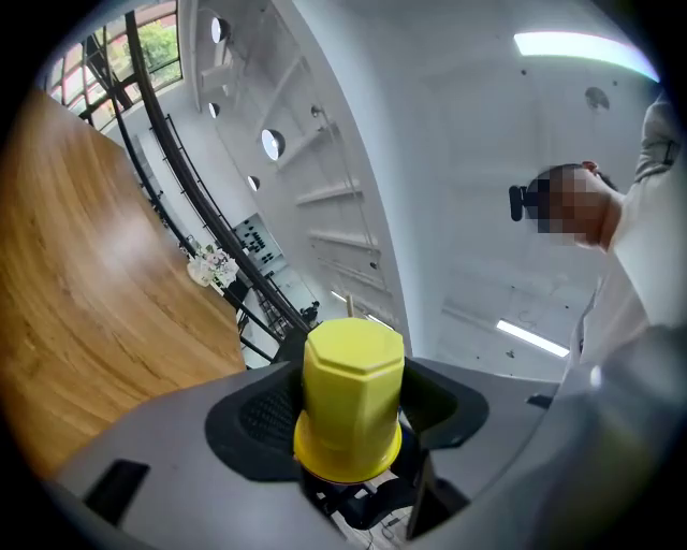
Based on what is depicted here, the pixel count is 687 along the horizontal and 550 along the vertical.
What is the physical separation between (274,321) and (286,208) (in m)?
4.583

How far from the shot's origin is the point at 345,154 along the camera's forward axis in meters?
2.959

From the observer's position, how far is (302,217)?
6707 mm

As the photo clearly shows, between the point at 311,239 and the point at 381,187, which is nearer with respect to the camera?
the point at 381,187

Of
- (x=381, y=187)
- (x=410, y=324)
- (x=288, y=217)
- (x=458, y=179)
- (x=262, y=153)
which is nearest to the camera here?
(x=381, y=187)

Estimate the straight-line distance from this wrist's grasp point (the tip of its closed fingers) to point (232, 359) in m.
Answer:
0.542

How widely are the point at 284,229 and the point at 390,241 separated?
6.399m

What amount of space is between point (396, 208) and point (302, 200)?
205.15 inches

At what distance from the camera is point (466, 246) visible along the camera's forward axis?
2.473 m

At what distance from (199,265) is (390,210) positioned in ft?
5.130

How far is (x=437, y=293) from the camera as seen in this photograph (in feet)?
9.919

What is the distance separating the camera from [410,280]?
7.049 ft

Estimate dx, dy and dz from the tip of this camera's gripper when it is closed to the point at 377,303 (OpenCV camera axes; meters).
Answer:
(1.197, 0.930, 5.883)

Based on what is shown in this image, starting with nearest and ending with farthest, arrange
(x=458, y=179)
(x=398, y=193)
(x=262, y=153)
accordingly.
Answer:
(x=398, y=193), (x=458, y=179), (x=262, y=153)

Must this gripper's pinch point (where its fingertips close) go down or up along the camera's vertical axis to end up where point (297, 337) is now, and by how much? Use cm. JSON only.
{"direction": "down", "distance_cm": 33.1}

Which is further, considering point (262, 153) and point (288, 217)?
point (288, 217)

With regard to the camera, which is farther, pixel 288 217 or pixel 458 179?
pixel 288 217

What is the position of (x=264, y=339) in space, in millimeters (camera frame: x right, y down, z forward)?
(-2258, 1753, 4102)

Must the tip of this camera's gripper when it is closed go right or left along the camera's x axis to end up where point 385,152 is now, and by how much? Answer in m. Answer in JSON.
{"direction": "right", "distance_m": 0.373}

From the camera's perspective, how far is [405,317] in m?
2.496

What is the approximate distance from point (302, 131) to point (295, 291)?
609.7cm

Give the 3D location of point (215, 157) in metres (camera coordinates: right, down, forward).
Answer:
(-4.769, -4.413, 4.158)

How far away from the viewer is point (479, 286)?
2.660 metres

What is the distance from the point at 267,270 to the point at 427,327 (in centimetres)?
699.9

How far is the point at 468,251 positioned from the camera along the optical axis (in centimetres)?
249.4

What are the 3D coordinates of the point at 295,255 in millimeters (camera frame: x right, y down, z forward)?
(-2433, -1097, 7714)

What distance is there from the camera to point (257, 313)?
16.476 feet
